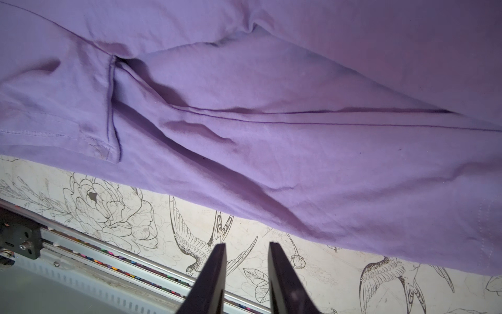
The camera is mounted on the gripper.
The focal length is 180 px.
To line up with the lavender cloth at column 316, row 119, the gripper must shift right.
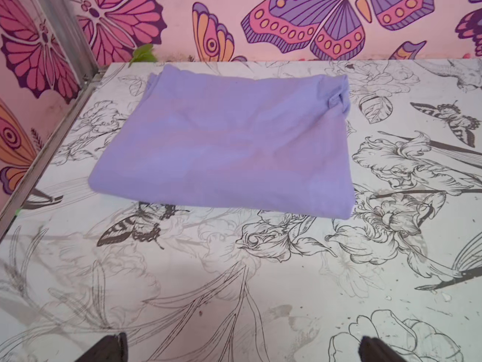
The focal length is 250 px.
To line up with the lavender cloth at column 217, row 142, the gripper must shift left.
